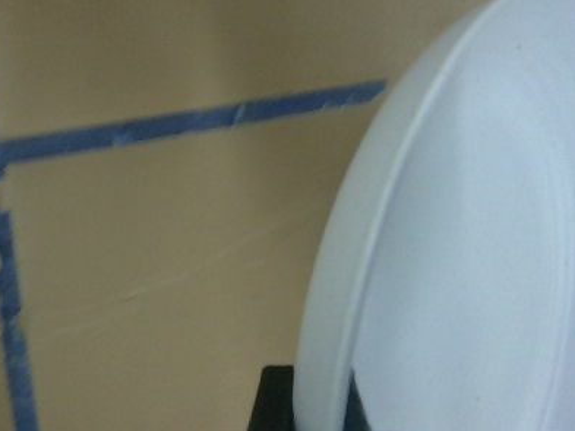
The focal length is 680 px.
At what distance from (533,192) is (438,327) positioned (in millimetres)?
56

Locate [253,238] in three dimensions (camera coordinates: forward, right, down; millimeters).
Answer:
(322, -16, 11)

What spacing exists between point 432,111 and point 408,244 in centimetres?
3.9

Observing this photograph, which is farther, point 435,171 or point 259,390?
point 435,171

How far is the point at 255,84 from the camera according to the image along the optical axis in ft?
0.971

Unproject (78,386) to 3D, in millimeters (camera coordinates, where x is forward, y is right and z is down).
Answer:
(301, -92, 75)

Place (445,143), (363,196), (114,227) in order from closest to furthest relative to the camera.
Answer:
(363,196) < (445,143) < (114,227)

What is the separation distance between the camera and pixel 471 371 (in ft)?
0.745

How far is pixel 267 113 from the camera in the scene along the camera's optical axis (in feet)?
0.994

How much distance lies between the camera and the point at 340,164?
33.2cm

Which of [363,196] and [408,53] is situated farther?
[408,53]

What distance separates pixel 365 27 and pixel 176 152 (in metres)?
0.107

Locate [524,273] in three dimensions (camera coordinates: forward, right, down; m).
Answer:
(0.234, 0.079, 0.019)

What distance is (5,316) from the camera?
10.77 inches

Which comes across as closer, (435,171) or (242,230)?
(435,171)

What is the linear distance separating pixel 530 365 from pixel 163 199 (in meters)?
0.157

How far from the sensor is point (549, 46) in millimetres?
219

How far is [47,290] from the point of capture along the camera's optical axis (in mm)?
279

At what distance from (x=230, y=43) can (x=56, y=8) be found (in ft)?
0.241

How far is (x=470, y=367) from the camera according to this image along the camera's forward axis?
0.741 ft

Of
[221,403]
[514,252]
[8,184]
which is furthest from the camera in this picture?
[221,403]

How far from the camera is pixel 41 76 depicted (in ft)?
0.822

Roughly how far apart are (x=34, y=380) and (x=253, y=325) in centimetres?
10.5
